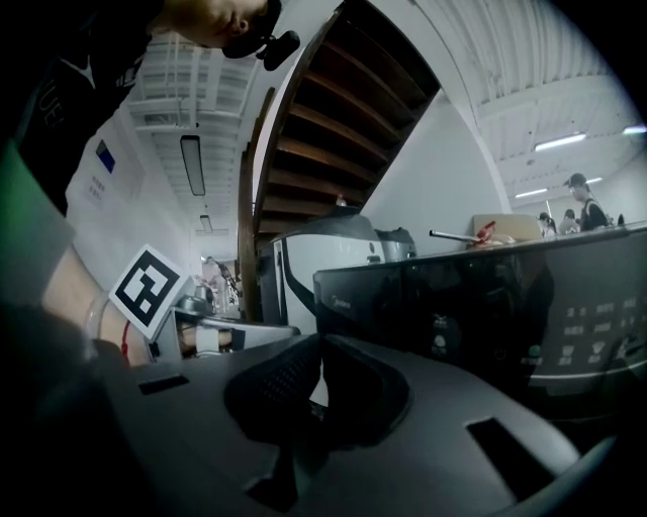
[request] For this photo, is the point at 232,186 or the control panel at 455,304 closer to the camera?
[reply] The control panel at 455,304.
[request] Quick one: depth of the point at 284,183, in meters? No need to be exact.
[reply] 1.23 meters.
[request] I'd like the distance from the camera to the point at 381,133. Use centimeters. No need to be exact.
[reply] 123 centimeters.
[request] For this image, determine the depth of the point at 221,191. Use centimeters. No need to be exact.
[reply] 256 centimeters.
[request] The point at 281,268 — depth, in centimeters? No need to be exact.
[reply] 69 centimeters.
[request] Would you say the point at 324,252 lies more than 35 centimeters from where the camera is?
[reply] Yes.
